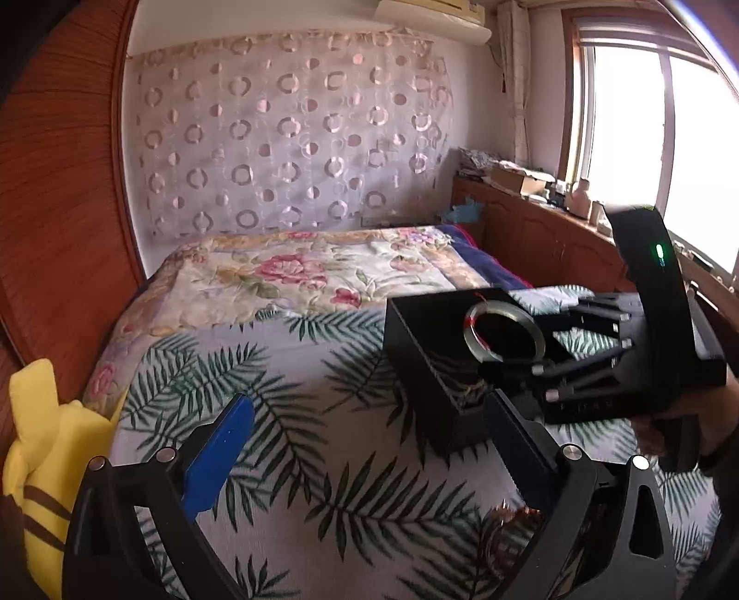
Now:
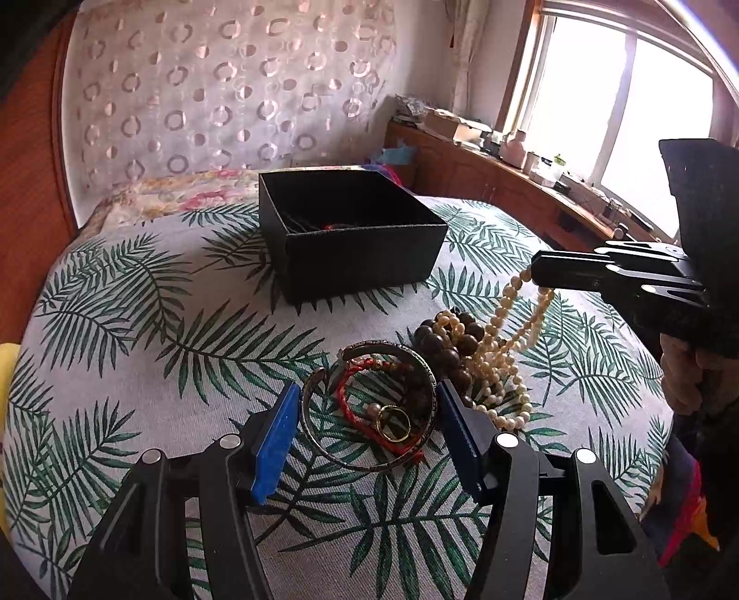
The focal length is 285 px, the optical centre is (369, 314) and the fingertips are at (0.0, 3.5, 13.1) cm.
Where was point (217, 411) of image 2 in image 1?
[384, 571]
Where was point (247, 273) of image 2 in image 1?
[386, 417]
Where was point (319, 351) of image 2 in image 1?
[472, 505]
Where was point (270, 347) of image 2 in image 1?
[427, 506]
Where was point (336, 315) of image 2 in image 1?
[482, 465]
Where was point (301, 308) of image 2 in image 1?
[450, 460]
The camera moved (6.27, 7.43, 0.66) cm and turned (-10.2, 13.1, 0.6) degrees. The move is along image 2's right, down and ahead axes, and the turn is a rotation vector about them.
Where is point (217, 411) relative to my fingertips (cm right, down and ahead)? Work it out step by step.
In image 1: (384, 571)
Lens distortion: too large to triangulate
Depth by eye ≈ 13.0 cm
Right of the camera ≈ -8.1 cm
Down from the camera ≈ 5.2 cm
From the fingertips = (right, down, depth) - fingertips = (-8.1, 5.2, 13.0) - (0.0, 3.5, 13.1) = (-8.1, 1.7, -0.1) cm
Is that point where the fingertips would close? no
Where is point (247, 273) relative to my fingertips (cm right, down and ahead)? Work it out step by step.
In image 1: (386, 417)
Lens distortion: too large to triangulate
Depth by eye ≈ 21.2 cm
Right of the camera ≈ -9.8 cm
Down from the camera ≈ -3.3 cm
From the fingertips = (right, down, depth) - fingertips = (-9.8, -3.3, 21.2) - (0.0, 3.5, 13.1) = (-9.8, -6.8, 8.1) cm
Is that point where the fingertips would close? no
